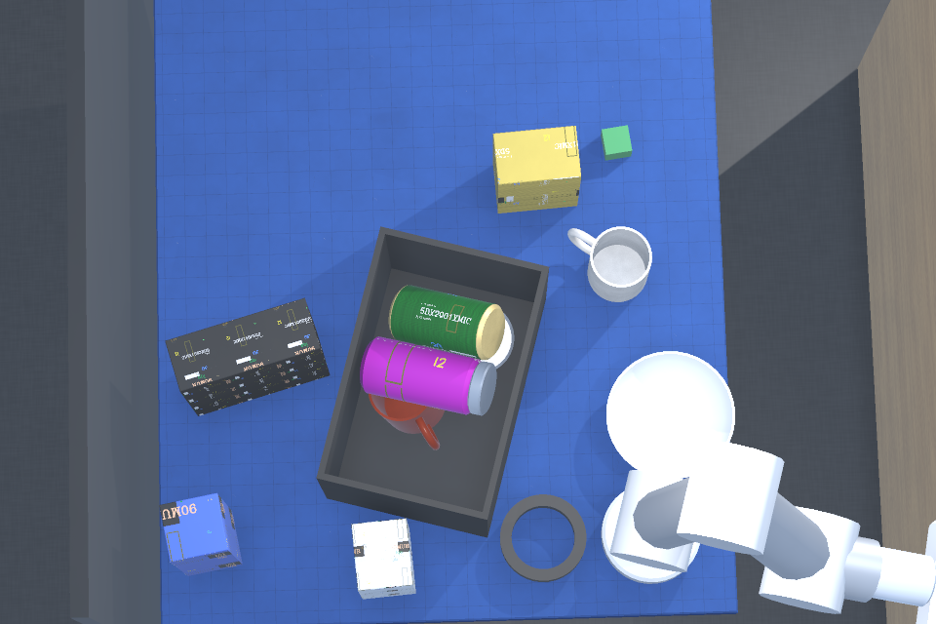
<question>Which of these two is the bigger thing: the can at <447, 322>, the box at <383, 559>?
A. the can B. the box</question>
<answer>A</answer>
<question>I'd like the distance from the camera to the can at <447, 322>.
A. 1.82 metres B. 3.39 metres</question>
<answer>B</answer>
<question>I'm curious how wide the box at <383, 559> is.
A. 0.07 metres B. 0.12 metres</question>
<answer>A</answer>
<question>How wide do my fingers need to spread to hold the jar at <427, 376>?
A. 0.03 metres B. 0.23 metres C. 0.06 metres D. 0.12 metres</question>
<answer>C</answer>
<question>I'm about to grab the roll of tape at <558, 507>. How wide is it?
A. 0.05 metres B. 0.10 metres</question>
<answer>B</answer>
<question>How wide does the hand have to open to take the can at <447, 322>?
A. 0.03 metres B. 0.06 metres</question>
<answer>B</answer>
